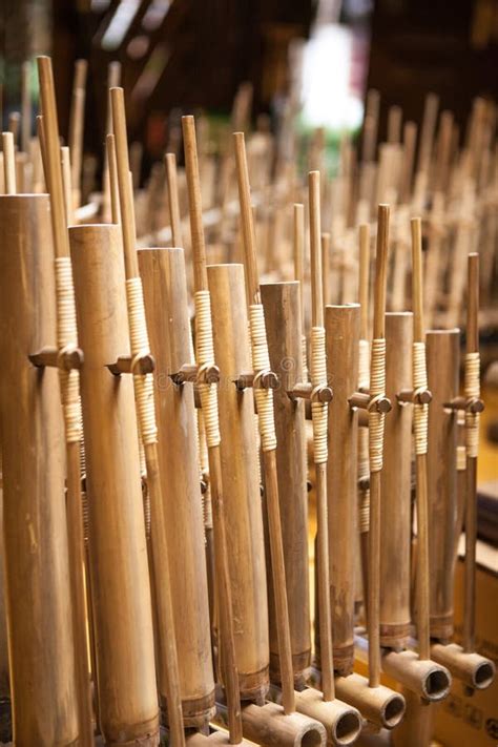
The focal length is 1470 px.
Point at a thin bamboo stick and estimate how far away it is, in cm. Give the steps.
Location: (419, 438)
Edges: (416, 218), (422, 659)
Span in the image = √((422 - 416)² + (659 - 218)²) = 441 px
Physical span ≈ 38.0 cm
Distance from the camera = focal length · physical span / span in the image = 1470 · 38.0 / 441 = 126.7 cm
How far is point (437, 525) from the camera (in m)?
1.352
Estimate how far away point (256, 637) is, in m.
1.205
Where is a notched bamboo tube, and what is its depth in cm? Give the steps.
Location: (181, 479)
Edges: (160, 252), (198, 723)
Span in the image = √((198 - 160)² + (723 - 252)²) = 473 px
Physical span ≈ 37.0 cm
Distance from the camera = focal length · physical span / span in the image = 1470 · 37.0 / 473 = 115.0 cm
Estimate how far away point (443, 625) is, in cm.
135.5
